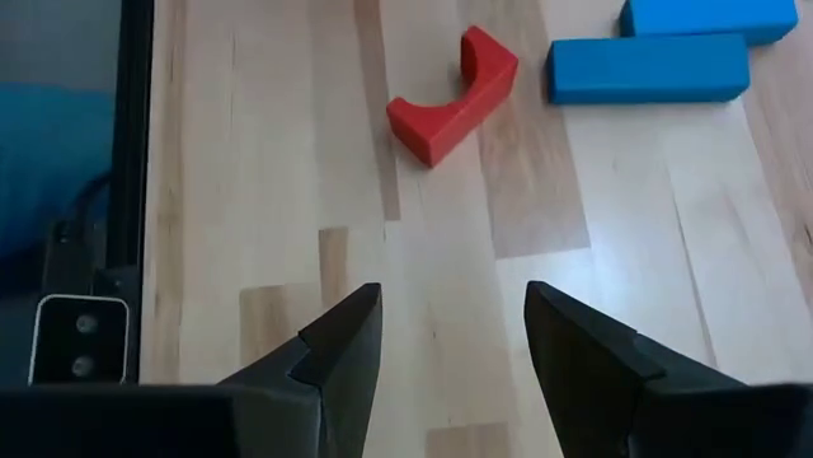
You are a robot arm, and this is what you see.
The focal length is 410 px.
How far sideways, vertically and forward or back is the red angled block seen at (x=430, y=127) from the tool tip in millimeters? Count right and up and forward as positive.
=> (-3, 34, 96)
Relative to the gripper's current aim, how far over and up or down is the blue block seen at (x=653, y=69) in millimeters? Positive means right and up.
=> (105, 60)
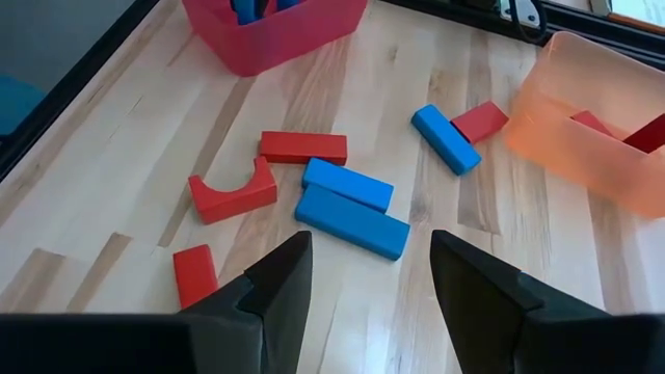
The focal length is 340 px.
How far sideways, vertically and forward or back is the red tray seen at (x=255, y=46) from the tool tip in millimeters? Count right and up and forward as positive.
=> (-90, 71, 245)
